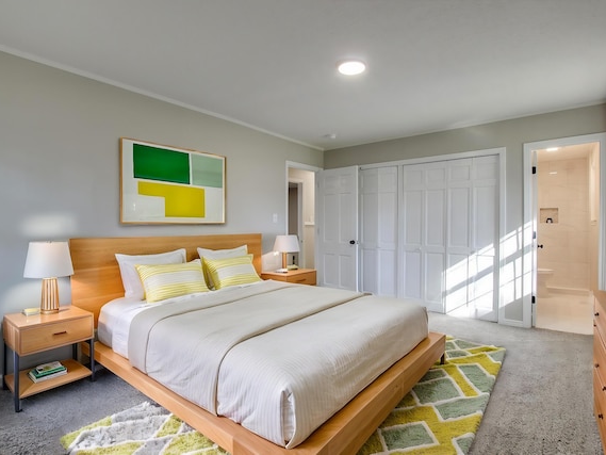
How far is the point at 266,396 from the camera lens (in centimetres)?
145

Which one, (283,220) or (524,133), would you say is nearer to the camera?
(524,133)

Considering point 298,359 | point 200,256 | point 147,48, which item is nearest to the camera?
point 298,359

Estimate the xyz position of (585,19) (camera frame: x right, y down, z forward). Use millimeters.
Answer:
(1745, -1283, 1964)

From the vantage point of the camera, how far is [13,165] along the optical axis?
256 cm

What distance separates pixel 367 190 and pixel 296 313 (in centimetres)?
322

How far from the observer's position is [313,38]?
225cm

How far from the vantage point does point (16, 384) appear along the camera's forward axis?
2197mm

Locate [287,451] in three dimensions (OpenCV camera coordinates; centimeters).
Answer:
(-6, 93, 138)

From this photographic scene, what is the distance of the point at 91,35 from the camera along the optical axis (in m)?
2.31

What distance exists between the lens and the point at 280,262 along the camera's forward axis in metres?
4.72

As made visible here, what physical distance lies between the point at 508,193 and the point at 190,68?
11.9 feet

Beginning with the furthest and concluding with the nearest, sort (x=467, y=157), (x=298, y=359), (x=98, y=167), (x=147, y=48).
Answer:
(x=467, y=157)
(x=98, y=167)
(x=147, y=48)
(x=298, y=359)

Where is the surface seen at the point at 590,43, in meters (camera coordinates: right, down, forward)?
(2.01, -1.29, 2.22)

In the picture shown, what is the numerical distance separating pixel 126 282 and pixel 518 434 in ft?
10.0

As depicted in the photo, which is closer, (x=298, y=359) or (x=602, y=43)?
(x=298, y=359)

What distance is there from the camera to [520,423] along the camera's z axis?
1.96 m

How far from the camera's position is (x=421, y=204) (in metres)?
4.56

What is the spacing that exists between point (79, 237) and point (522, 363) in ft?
12.9

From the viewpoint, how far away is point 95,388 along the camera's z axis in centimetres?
251

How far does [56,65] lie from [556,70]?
406 cm

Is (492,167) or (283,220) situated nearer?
(492,167)

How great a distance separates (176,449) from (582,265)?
6529 millimetres
